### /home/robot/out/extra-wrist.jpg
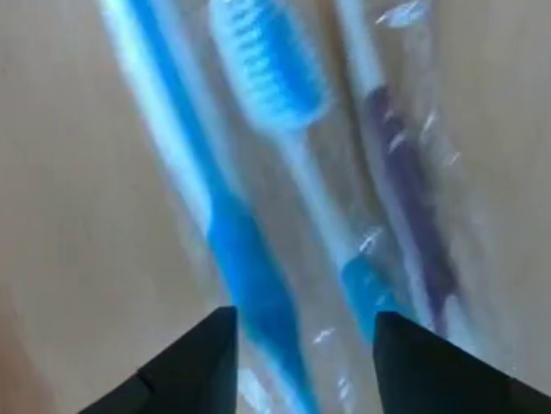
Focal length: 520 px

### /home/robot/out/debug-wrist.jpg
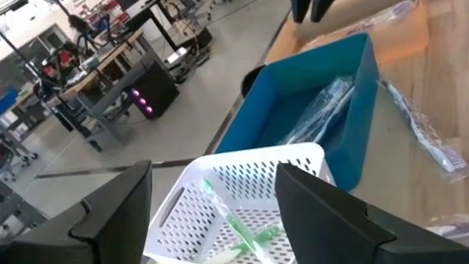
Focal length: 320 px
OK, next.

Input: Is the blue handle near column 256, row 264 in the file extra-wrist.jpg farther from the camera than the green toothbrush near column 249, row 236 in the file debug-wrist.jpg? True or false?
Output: false
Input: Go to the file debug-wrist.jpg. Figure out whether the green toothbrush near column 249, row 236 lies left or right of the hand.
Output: right
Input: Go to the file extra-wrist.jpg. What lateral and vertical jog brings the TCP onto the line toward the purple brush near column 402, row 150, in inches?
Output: right 0.9 in, up 1.4 in
